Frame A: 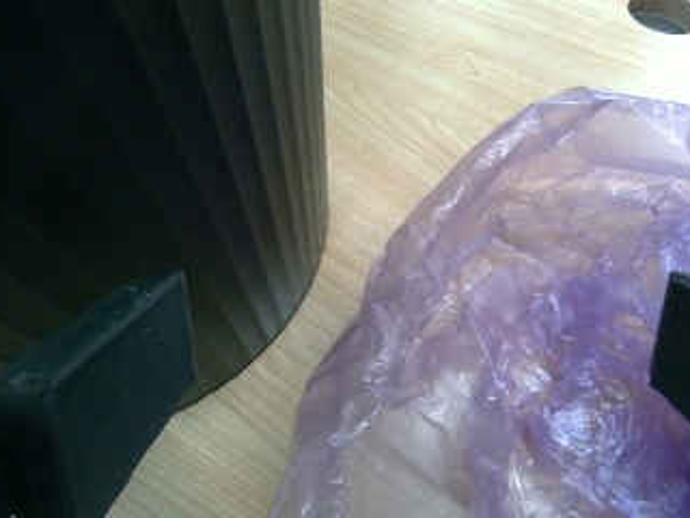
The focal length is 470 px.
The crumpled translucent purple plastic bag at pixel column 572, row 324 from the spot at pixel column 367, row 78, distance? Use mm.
183
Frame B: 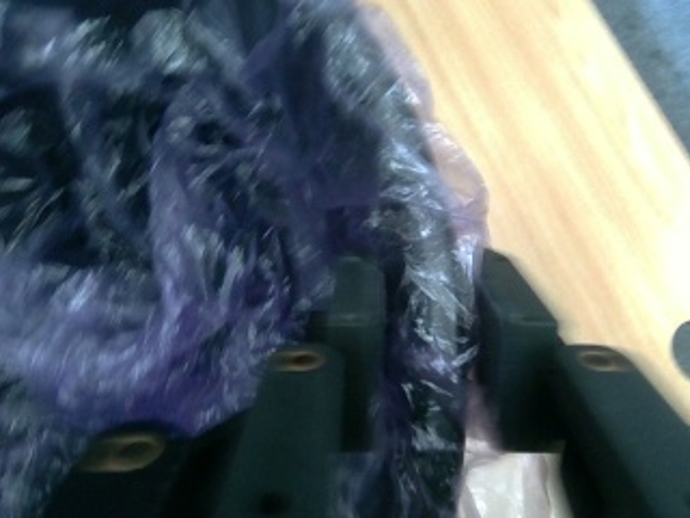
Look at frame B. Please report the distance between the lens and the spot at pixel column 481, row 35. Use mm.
407
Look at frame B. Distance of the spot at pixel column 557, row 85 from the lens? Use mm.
396
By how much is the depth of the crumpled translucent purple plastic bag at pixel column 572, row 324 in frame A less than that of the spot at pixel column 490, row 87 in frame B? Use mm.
216
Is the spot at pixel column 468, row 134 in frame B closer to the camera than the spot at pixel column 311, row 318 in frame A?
No
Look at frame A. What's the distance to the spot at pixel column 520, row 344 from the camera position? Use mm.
186
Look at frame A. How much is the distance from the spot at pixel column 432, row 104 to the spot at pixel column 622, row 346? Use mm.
166
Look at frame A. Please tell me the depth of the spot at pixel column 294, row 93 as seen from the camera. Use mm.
127
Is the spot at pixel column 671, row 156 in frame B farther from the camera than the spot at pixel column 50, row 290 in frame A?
Yes
